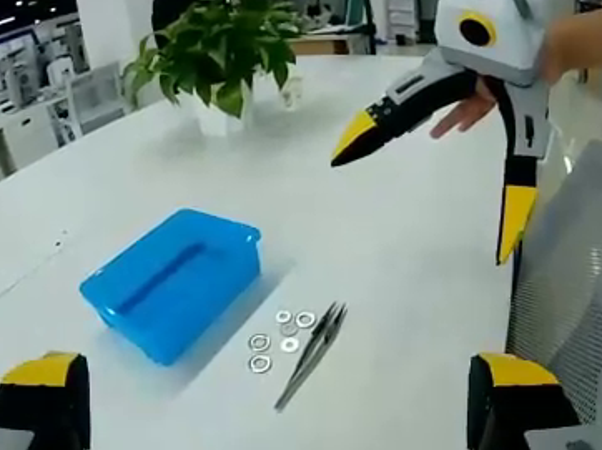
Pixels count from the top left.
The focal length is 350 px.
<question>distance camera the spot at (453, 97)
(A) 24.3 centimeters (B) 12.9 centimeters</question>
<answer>(A)</answer>
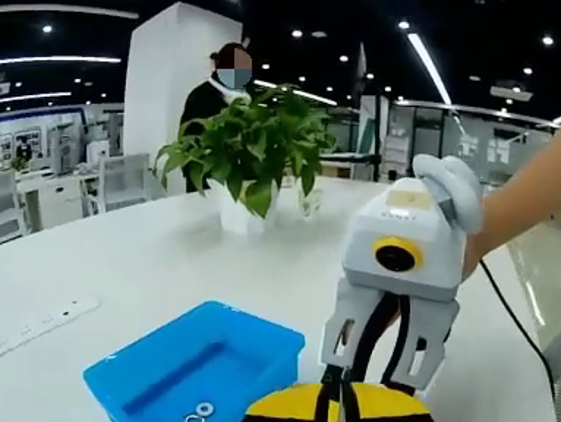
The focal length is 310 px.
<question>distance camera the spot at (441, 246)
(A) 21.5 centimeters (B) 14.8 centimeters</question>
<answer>(B)</answer>
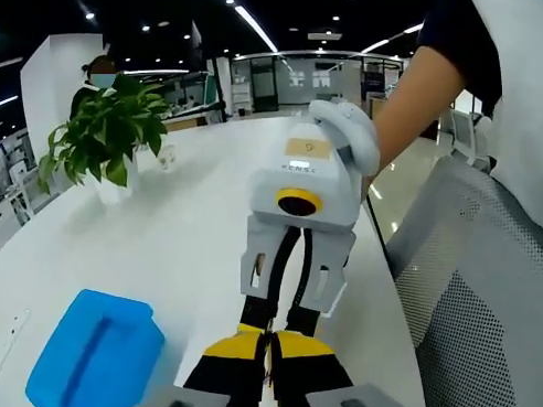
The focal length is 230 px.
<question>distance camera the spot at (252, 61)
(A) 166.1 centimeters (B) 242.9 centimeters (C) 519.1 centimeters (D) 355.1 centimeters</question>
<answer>(C)</answer>
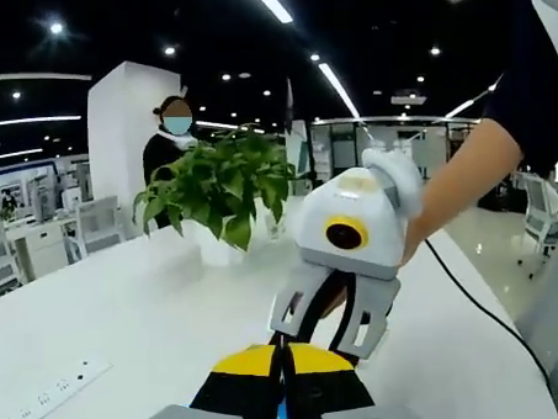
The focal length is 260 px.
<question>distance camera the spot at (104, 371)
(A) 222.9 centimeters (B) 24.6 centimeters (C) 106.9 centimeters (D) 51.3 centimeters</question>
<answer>(B)</answer>
